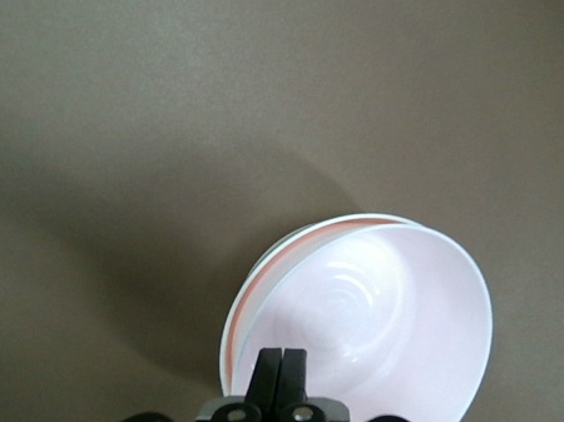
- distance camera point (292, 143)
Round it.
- 23 centimeters.
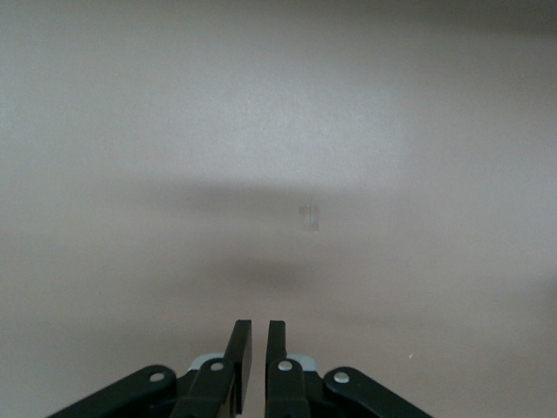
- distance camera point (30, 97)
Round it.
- 35 centimeters.
